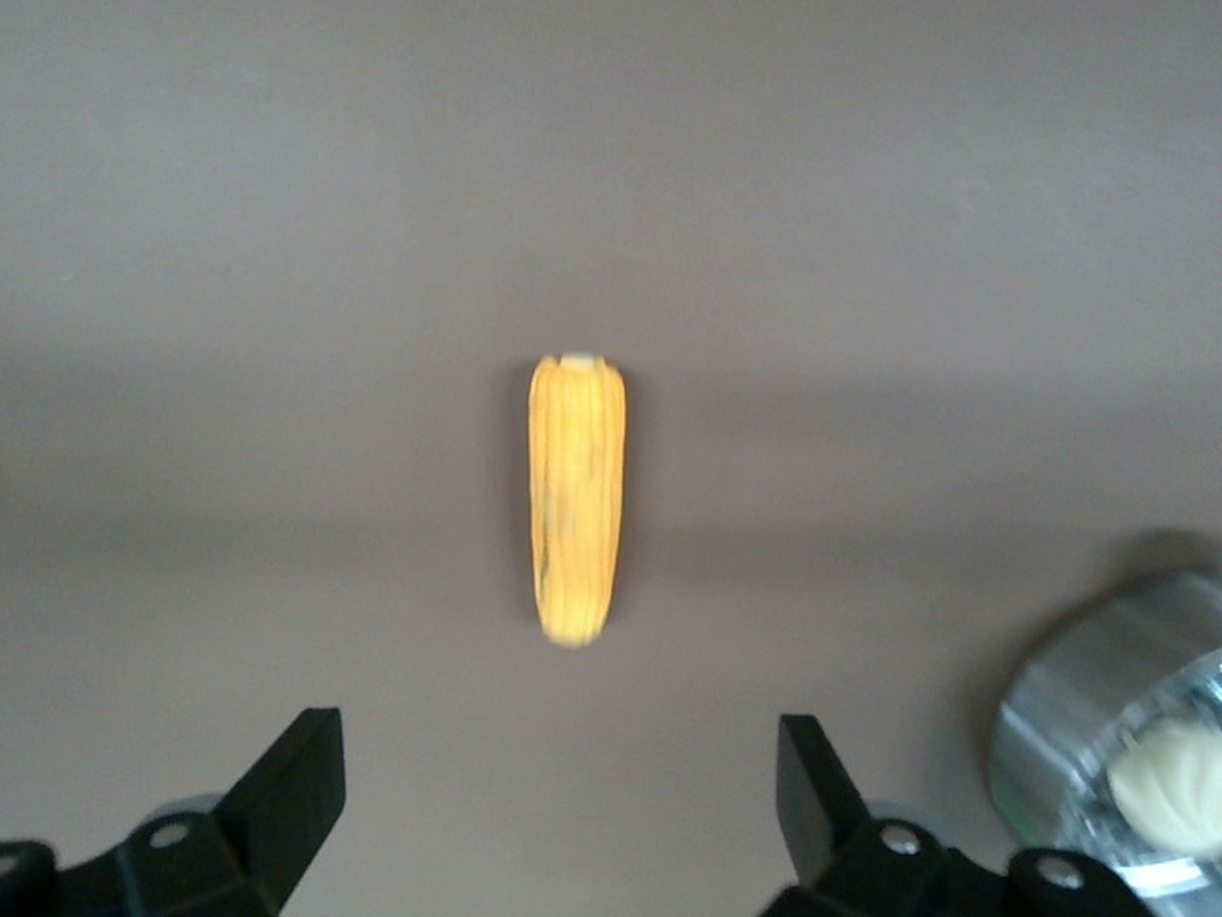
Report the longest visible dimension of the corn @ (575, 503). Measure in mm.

Looks like 159 mm.

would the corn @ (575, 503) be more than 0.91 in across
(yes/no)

Yes

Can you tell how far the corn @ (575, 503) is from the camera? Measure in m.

Somewhere near 0.378 m.

